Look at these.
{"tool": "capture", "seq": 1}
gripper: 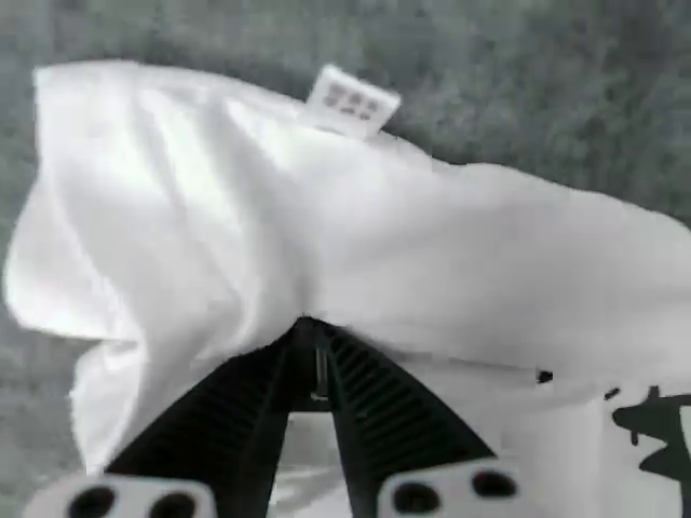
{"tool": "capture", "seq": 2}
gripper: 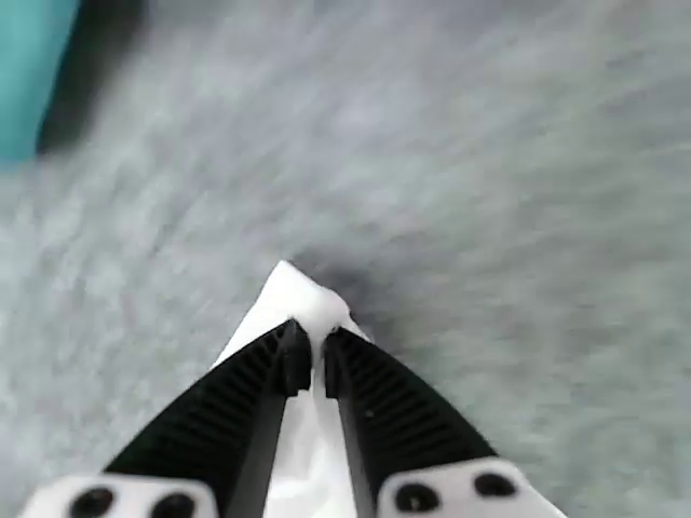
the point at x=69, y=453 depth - 14.7 cm
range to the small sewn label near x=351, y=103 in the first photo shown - 10.6 cm
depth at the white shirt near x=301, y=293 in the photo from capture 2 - 12.1 cm
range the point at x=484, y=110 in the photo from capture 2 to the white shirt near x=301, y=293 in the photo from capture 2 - 6.1 cm
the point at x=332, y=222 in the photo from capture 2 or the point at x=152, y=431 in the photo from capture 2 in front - the point at x=152, y=431 in the photo from capture 2
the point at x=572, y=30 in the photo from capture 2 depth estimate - 10.7 cm
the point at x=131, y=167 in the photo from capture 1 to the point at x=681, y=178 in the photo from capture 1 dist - 12.7 cm
